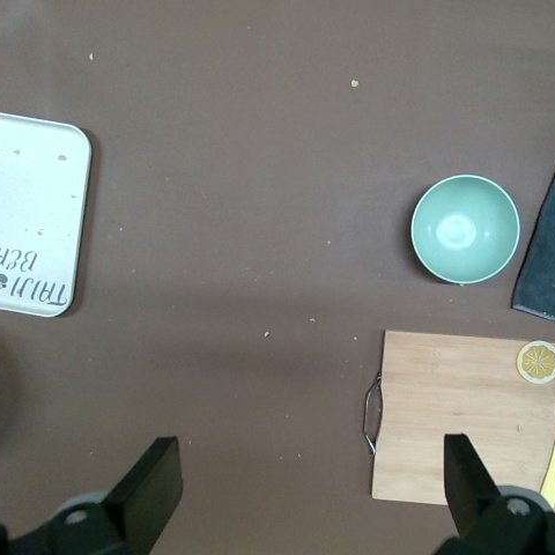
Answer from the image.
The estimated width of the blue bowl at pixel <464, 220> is 13cm.
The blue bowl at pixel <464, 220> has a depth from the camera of 58cm.
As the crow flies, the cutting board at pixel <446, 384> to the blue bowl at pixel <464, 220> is 22cm.
